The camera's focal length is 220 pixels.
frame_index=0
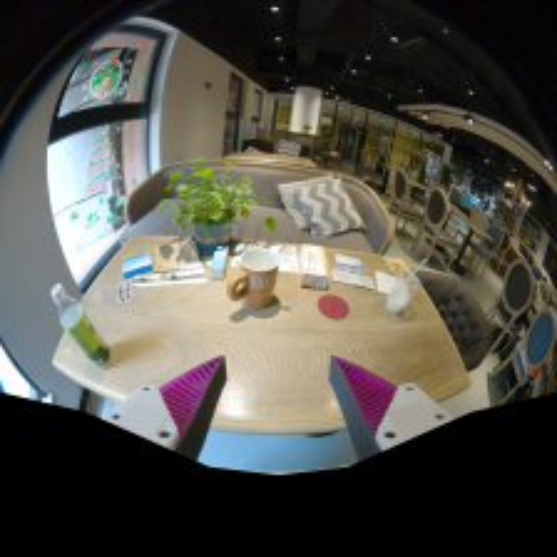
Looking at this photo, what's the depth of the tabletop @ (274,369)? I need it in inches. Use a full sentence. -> In camera coordinates, the tabletop @ (274,369) has a depth of 16.3 inches.
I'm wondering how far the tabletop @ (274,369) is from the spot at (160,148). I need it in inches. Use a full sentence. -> The 3D distance between the spot at (160,148) and the tabletop @ (274,369) comes to 77.2 inches.
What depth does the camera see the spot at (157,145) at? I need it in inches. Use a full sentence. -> The spot at (157,145) has a depth from the camera of 54.8 inches.
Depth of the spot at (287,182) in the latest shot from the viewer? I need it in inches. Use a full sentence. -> The scene depth at the spot at (287,182) in the latest shot is 59.3 inches.
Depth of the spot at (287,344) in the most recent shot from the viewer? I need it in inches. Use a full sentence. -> The distance between the lens and the spot at (287,344) in the most recent shot is 18.3 inches.
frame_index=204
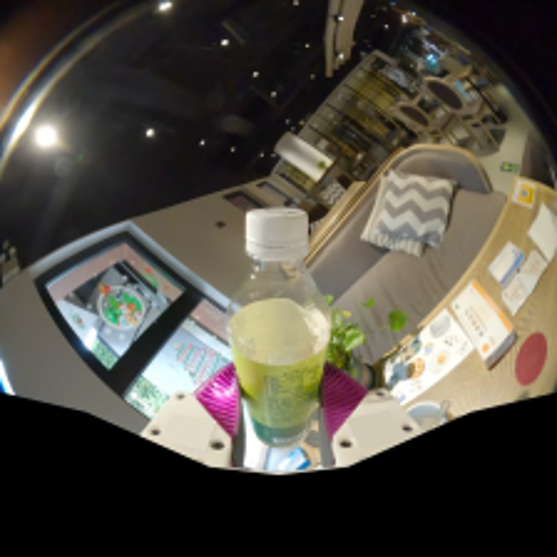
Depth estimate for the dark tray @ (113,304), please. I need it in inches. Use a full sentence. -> As far as I can tell, the dark tray @ (113,304) is 46.5 inches from the camera.
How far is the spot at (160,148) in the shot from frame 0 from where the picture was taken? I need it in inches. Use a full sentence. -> The picture puts the spot at (160,148) in the shot from frame 0 at a depth of 56.2 inches.
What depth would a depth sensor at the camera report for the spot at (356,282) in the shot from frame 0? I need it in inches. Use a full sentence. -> The spot at (356,282) in the shot from frame 0 sits 26.1 inches from the camera.
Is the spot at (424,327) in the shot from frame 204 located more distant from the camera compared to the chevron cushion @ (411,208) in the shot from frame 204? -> No.
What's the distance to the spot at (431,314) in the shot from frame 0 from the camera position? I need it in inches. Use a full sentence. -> The camera is separated from the spot at (431,314) in the shot from frame 0 by 23.1 inches.
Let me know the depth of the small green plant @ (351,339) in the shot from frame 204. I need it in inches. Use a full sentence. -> The scene depth at the small green plant @ (351,339) in the shot from frame 204 is 14.6 inches.
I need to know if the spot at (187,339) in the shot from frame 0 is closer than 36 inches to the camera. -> Yes.
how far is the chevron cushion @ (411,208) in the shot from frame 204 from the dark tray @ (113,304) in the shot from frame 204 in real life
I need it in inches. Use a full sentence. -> Between the dark tray @ (113,304) in the shot from frame 204 and the chevron cushion @ (411,208) in the shot from frame 204, the distance is 76.0 inches.
